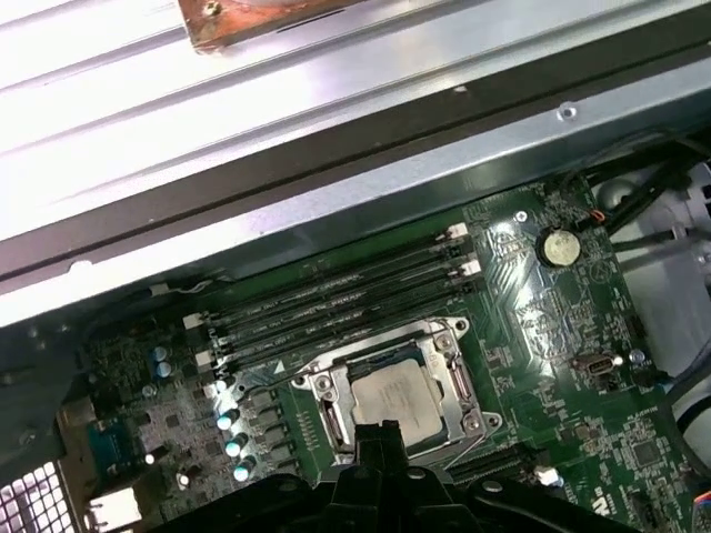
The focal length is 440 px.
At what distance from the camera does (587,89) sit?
9.7 centimetres

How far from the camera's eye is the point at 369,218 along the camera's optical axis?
0.201 metres

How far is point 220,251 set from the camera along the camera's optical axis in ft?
0.319

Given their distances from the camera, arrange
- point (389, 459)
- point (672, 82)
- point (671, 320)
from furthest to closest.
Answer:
1. point (671, 320)
2. point (389, 459)
3. point (672, 82)

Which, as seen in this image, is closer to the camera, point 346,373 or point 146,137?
point 346,373

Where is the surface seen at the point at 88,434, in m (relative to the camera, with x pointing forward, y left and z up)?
(0.231, 0.141, -0.087)

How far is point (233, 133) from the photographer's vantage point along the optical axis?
0.888 feet

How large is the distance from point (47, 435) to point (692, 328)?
352 mm

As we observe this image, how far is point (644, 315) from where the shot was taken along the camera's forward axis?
0.258m

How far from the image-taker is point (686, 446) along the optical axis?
0.233m

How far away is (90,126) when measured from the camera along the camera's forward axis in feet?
0.893

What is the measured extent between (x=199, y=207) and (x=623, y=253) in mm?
256

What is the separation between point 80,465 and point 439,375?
0.620ft

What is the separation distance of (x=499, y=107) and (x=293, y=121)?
0.196 m

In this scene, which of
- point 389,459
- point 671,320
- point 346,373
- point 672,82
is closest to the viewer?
point 672,82

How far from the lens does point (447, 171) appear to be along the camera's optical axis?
97 millimetres

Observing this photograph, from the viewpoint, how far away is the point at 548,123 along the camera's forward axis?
0.320 ft

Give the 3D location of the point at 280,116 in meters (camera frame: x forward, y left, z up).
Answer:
(0.272, 0.045, 0.096)

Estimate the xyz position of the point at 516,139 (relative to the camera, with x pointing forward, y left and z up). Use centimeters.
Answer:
(9.7, -3.6, 2.9)

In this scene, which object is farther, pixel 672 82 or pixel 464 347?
pixel 464 347

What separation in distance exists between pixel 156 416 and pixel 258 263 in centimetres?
10.3

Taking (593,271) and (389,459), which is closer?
(389,459)

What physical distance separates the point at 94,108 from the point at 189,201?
0.233 m
